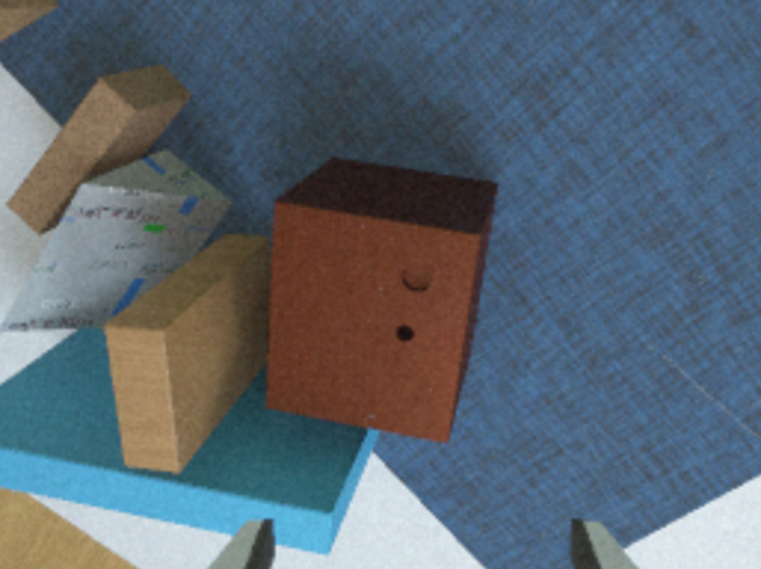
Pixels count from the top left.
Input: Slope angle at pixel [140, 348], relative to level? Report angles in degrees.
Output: 0 degrees
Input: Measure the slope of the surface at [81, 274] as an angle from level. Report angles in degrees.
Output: 62 degrees
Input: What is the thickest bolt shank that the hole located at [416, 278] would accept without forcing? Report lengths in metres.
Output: 0.011 m
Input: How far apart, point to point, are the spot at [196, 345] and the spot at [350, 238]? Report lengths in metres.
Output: 0.073 m
